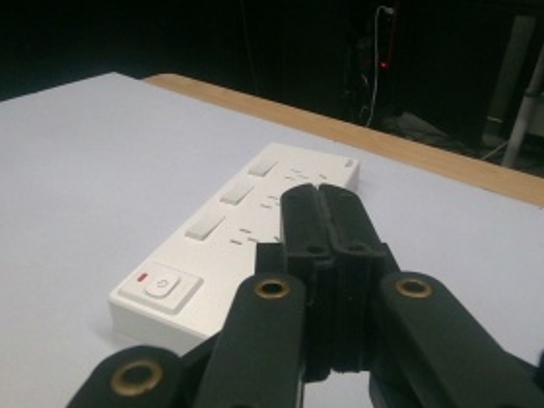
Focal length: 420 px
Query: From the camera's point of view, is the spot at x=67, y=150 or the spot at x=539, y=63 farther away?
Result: the spot at x=539, y=63
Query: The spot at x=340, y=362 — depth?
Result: approx. 8.1 cm
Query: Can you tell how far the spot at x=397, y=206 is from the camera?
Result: approx. 35.0 cm
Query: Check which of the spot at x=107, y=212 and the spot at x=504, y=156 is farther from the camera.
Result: the spot at x=504, y=156
